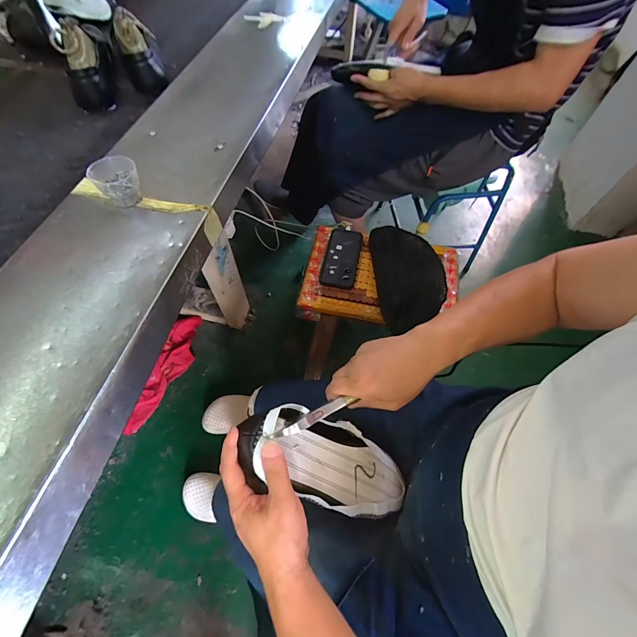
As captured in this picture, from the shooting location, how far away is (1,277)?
1.364ft

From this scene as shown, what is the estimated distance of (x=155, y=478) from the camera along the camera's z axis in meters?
0.94

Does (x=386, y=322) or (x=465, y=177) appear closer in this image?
(x=386, y=322)

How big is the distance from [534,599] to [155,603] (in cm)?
95.9

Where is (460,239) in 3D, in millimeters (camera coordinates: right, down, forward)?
(646, -361, 1440)

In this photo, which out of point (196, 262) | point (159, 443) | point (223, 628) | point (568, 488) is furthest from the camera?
point (159, 443)

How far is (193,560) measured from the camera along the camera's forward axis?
2.768 ft

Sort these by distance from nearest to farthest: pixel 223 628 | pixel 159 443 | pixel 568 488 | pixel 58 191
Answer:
pixel 568 488 < pixel 58 191 < pixel 223 628 < pixel 159 443

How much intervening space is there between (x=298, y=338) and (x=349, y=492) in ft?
2.59

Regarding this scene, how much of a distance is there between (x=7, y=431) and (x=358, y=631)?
437mm

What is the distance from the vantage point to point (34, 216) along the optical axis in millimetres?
525

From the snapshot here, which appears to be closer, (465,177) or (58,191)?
(58,191)

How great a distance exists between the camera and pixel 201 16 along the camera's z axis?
104.5 cm

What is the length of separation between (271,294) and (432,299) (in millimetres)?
738

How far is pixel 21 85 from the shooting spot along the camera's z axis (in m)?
0.70

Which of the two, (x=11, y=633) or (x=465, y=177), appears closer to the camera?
(x=11, y=633)

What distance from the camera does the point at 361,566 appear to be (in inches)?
15.01

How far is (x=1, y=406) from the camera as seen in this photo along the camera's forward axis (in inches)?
13.64

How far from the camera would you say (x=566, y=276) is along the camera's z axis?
35.8 centimetres

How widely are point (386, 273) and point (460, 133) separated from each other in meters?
0.43

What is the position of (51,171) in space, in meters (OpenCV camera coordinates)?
(-0.487, -0.268, 0.577)

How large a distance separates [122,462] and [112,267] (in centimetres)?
79.6

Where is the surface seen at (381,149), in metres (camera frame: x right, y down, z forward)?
(0.172, -0.460, 0.862)
